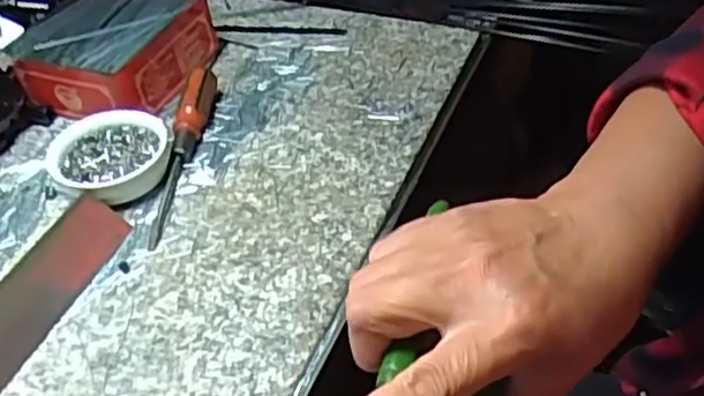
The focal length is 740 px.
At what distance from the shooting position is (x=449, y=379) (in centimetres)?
24.5

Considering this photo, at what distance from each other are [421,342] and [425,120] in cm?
27.4

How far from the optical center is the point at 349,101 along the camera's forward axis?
1.793ft

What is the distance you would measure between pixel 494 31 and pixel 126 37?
0.280 meters

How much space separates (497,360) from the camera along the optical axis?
0.810 ft

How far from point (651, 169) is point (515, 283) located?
0.090 metres

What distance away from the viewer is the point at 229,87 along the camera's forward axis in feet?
1.875

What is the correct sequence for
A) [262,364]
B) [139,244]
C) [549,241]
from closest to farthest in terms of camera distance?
[549,241]
[262,364]
[139,244]

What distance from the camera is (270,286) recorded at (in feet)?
1.388

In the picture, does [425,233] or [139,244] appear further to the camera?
[139,244]

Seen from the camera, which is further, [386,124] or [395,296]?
[386,124]

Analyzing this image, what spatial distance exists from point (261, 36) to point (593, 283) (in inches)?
16.77

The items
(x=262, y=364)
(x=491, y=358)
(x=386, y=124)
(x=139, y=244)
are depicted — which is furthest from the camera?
(x=386, y=124)

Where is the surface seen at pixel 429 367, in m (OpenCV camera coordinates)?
(0.026, 0.058, 0.247)

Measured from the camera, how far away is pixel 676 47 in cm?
35.0

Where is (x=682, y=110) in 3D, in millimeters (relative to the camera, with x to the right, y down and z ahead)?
(149, -40, 321)

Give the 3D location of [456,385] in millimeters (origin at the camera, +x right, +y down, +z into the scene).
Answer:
(35, 63, 245)

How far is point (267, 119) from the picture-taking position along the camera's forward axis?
539 mm

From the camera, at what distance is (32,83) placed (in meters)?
0.549

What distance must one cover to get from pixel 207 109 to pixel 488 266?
0.319m

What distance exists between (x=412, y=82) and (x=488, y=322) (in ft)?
1.082

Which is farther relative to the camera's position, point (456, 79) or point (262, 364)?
point (456, 79)

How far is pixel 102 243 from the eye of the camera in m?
0.459
